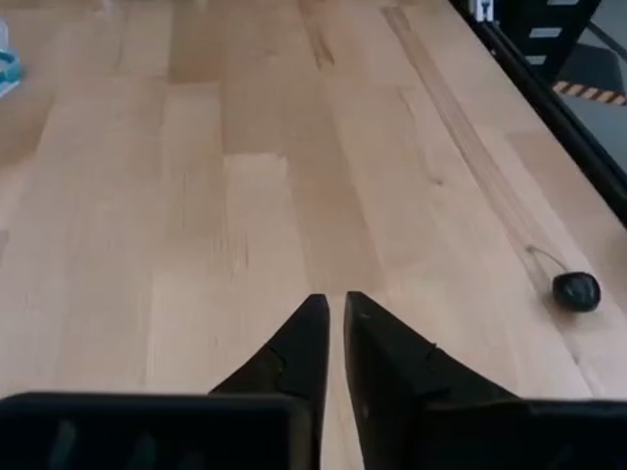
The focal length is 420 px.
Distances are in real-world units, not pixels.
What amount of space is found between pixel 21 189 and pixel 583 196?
41.3 centimetres

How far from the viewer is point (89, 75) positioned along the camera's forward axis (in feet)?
1.233

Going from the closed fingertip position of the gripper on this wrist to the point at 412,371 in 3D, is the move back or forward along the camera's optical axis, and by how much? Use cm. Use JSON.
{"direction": "back", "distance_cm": 4.4}

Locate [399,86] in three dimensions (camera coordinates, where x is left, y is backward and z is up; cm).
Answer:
(-8.0, -40.0, 13.9)

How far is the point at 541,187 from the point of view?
13.06 inches

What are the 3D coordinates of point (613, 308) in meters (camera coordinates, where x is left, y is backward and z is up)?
(-0.186, -0.269, -0.046)

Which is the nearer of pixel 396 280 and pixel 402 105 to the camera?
pixel 396 280

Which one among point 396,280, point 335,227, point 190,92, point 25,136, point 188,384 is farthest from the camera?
point 190,92

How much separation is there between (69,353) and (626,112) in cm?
229.0

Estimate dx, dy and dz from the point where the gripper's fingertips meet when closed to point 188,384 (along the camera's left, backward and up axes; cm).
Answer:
(7.0, -10.7, -5.8)

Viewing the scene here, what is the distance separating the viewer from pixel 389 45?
1.466 feet

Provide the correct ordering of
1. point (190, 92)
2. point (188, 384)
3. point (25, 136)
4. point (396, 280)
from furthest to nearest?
point (190, 92)
point (25, 136)
point (396, 280)
point (188, 384)

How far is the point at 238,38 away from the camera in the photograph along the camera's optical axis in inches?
17.00

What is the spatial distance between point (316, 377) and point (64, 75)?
0.418 meters

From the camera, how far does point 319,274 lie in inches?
10.43

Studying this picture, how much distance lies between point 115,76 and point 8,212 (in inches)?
6.59

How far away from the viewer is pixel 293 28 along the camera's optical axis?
0.453 metres

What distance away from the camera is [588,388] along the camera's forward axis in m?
0.235

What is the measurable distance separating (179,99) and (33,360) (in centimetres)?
23.8

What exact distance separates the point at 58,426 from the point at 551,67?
796 millimetres

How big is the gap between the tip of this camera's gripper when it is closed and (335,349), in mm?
134

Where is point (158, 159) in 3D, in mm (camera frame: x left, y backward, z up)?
(118, -316, 57)

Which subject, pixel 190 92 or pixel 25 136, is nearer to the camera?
pixel 25 136

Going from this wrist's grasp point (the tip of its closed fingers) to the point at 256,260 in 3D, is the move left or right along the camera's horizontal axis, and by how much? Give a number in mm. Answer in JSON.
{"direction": "left", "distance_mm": 42}

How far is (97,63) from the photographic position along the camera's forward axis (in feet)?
1.269

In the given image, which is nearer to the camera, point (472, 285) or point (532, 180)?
point (472, 285)

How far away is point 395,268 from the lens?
27.3 centimetres
